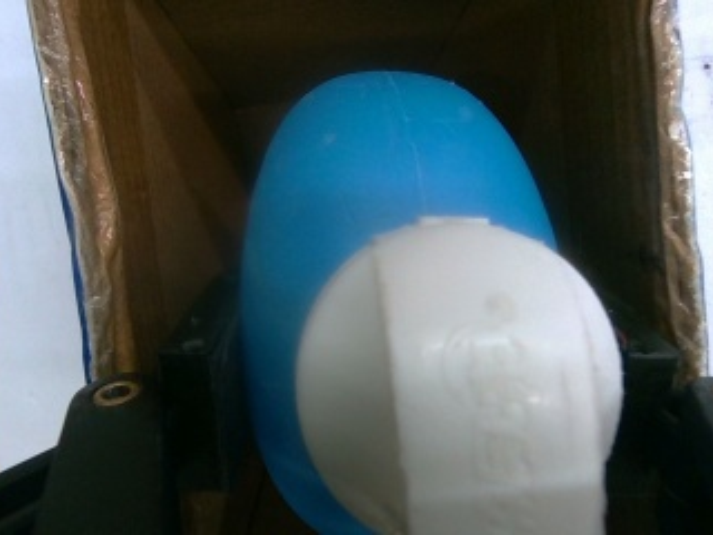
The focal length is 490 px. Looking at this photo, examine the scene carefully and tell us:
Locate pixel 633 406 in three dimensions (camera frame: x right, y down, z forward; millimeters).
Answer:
(41, 20, 71)

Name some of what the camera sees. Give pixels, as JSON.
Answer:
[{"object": "smooth blue-and-white plastic bottle", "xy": [397, 224]}]

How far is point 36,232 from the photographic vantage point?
0.238 meters

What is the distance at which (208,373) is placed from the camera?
6.9cm

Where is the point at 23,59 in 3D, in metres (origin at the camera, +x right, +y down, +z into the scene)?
(-0.165, -0.104, 0.235)

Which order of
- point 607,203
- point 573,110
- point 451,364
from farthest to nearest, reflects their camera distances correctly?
point 573,110 > point 607,203 > point 451,364

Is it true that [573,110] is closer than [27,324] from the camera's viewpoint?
Yes

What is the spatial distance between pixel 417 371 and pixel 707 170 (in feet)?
0.872

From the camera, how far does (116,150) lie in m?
0.082

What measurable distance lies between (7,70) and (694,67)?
344mm

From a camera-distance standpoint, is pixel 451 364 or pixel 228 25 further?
pixel 228 25

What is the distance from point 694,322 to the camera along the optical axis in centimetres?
6.8

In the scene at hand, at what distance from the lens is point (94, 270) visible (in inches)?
2.93

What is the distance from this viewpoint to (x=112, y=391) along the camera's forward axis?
0.069 metres

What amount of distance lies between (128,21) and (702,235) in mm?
273

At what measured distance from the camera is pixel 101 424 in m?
0.062

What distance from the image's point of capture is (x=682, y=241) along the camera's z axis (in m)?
0.079
